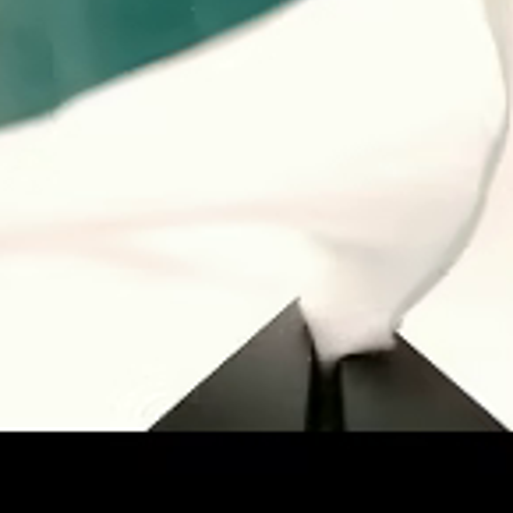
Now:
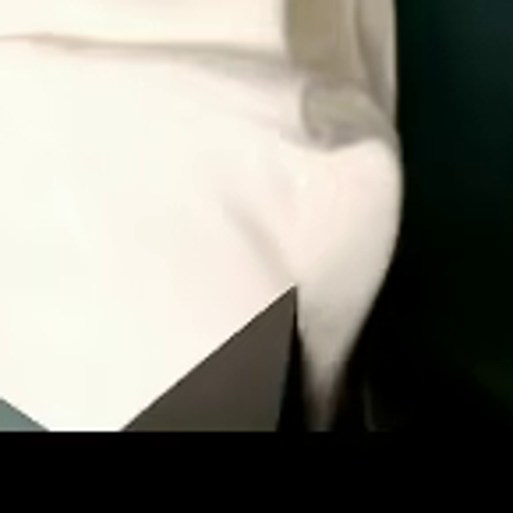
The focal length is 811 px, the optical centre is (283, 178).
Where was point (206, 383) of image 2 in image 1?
on the gripper
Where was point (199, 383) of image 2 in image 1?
on the gripper
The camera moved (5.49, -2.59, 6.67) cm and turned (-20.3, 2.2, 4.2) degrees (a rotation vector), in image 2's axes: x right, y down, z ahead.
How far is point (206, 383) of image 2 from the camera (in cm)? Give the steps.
Match in image 1: it moves with the camera, so can't triangulate
Depth by eye ~ 12.0 cm
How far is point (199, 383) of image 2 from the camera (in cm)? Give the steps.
Match in image 1: it moves with the camera, so can't triangulate
Depth by eye ~ 12.0 cm
